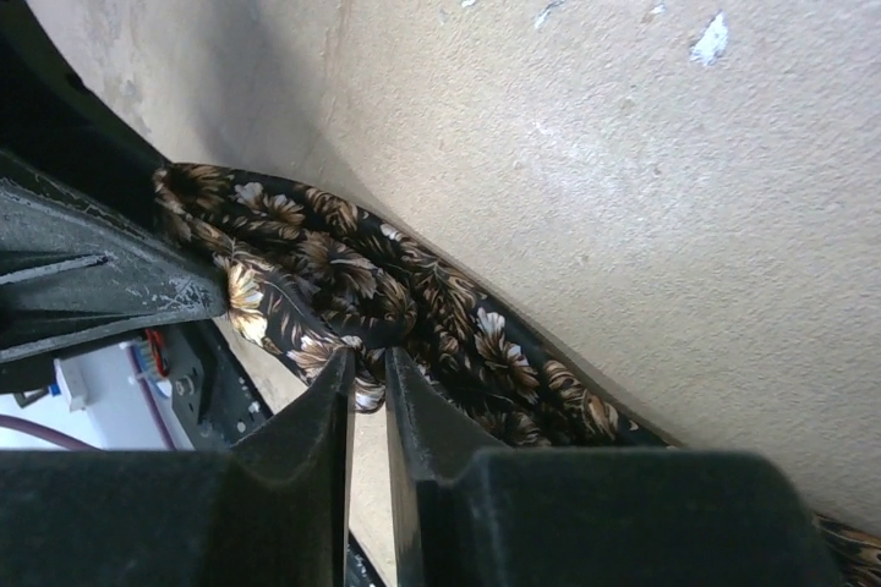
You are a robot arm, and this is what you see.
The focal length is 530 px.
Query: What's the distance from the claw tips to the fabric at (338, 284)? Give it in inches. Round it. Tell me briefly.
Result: 1 inch away.
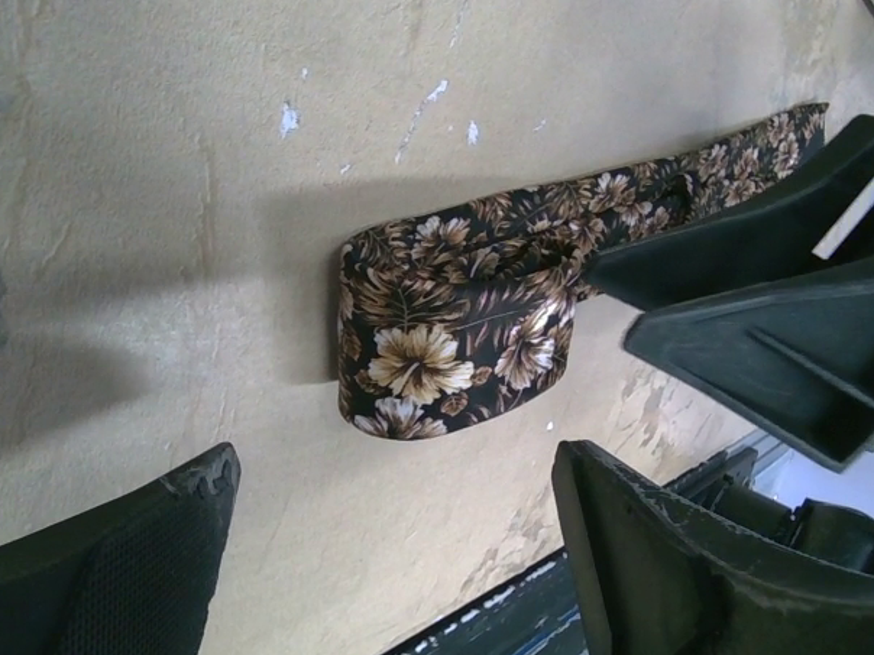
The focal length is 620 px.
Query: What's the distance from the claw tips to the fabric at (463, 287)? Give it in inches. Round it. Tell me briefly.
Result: 2 inches away.
